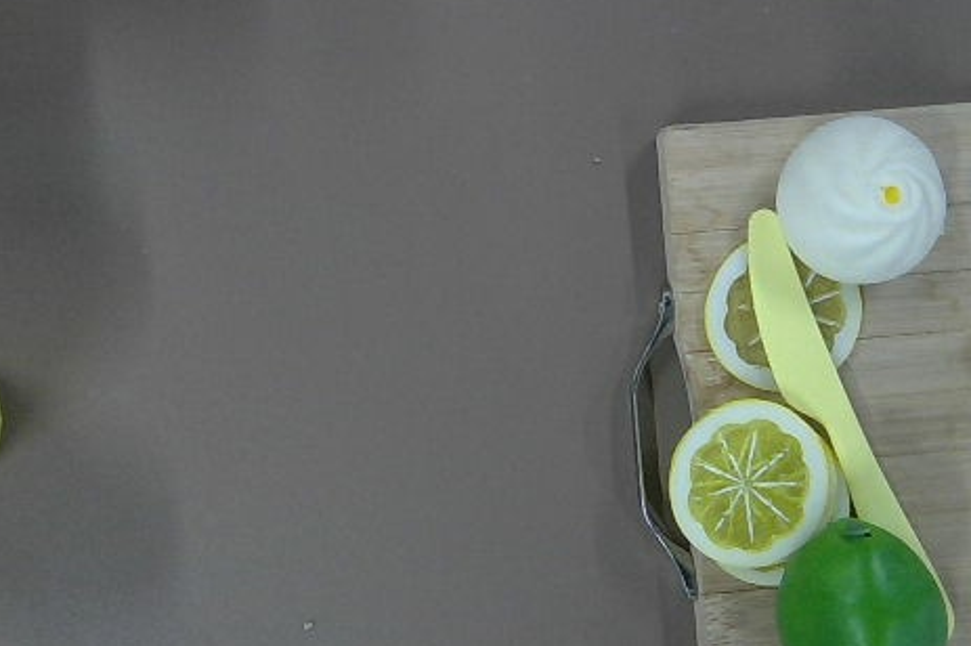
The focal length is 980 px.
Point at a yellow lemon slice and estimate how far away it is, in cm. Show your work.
Position in the image: (747, 477)
Edges: (692, 547), (813, 425)
Apparent size = sqrt((813 - 692)^2 + (547 - 425)^2) = 172 px
Physical size: about 6.0 cm
Distance from the camera = focal length * physical size / apparent size = 980 * 6.0 / 172 = 34.2 cm
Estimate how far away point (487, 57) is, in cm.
37.3
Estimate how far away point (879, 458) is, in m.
0.362
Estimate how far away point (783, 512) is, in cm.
34.3
